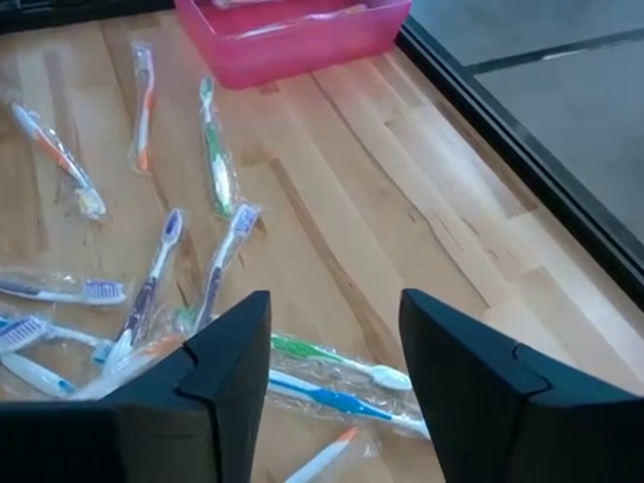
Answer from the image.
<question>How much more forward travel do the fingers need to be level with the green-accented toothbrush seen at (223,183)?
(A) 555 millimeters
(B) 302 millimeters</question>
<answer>B</answer>
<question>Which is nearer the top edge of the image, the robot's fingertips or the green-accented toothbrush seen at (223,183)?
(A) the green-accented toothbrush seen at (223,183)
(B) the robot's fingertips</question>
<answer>A</answer>
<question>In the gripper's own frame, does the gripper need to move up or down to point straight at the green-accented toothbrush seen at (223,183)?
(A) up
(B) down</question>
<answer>B</answer>
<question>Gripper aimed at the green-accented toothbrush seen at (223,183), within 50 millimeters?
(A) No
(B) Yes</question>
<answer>A</answer>
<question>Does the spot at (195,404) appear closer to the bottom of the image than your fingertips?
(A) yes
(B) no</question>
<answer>A</answer>
